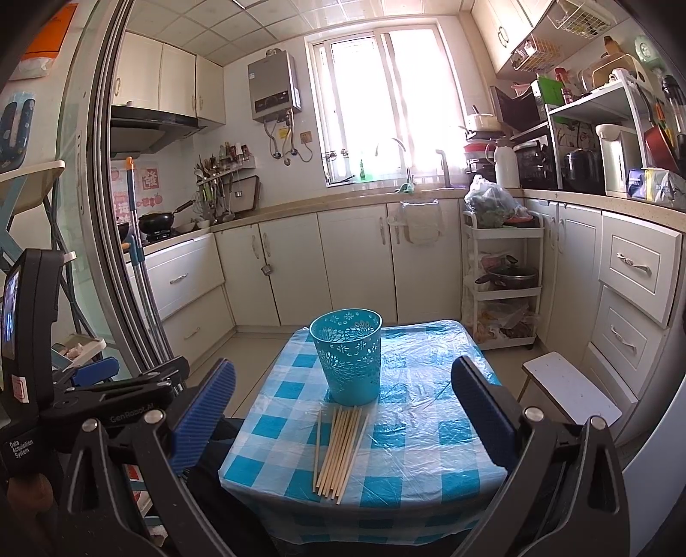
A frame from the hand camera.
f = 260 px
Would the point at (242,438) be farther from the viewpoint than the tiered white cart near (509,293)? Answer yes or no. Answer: No
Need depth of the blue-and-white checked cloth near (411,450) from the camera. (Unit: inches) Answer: 13.6 in
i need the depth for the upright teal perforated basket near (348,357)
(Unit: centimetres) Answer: 42.4 cm
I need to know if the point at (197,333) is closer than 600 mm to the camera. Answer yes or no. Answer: No
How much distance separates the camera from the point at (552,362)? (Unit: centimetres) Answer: 62.7 cm
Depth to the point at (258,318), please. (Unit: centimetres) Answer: 168.4 cm
